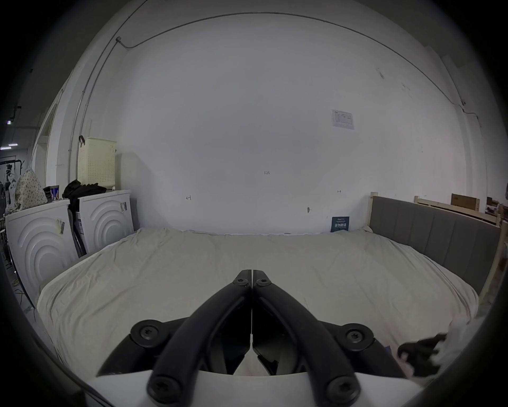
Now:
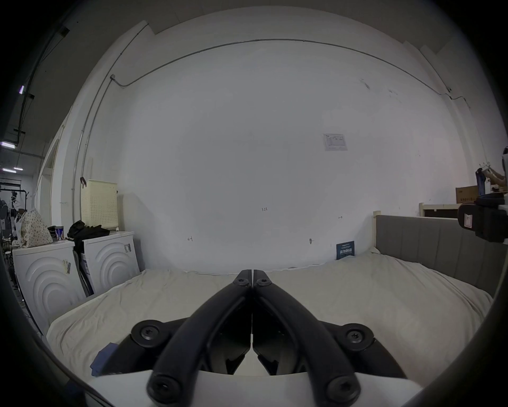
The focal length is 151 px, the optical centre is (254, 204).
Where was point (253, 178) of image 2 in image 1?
[259, 141]
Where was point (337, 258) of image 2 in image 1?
[332, 231]
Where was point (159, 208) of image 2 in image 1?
[159, 165]
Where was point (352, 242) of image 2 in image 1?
[347, 218]
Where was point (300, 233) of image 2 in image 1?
[299, 201]
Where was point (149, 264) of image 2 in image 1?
[144, 223]
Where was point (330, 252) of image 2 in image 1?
[325, 223]
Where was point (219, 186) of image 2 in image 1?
[223, 146]
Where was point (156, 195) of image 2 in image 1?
[157, 153]
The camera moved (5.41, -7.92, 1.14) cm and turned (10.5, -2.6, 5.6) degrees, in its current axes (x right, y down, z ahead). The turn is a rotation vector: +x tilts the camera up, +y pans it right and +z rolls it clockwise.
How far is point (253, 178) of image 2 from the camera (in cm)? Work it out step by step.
Same point in image 1: (259, 141)
Lens distortion: small
Corrected for the turn = (259, 141) rotated by (-10.5, 2.6, -5.6) degrees = (261, 171)
Disparity in x = 261 - 253 = 8 px, too small to triangulate
Estimated depth ≈ 114.2 cm
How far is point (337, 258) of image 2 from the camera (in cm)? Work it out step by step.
Same point in image 1: (332, 231)
Lens distortion: too large to triangulate
Estimated depth ≈ 106.8 cm
